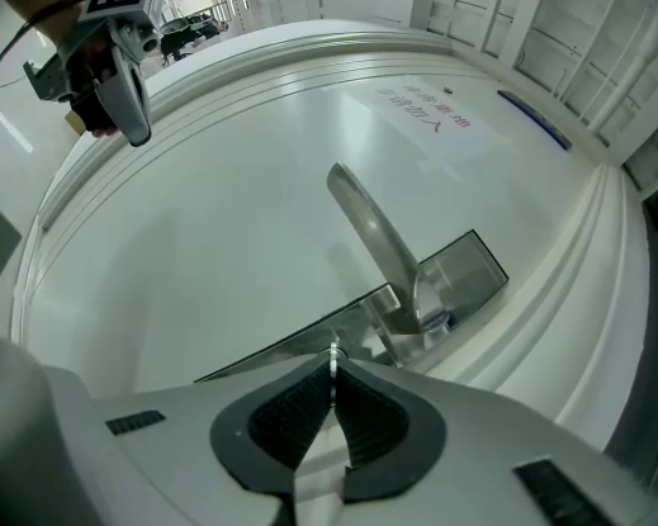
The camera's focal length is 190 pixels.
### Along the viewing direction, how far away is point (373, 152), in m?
Estimated at 0.239 m.

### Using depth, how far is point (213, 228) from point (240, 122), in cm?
The distance is about 24.7 cm.

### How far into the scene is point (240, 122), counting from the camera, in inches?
It's roughly 11.8 in from the lens.

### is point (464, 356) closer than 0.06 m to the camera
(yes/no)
No

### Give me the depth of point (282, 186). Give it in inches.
The depth is 8.8 in.

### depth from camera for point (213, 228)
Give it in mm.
Roughly 208 mm from the viewpoint.

